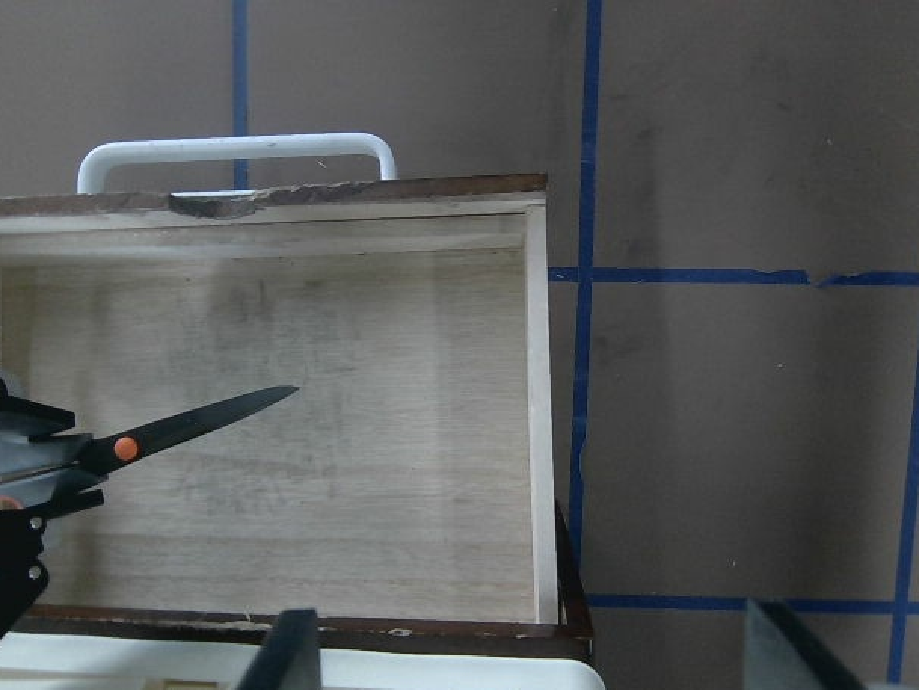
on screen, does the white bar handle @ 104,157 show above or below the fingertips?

In the photo, the white bar handle @ 104,157 is above the fingertips.

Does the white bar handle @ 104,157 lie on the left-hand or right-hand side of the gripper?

My answer: left.

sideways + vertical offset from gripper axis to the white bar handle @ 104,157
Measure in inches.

The gripper should go 8.0in left and 5.6in up.

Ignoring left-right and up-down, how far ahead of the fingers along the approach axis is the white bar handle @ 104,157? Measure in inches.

Something like 8.3in.

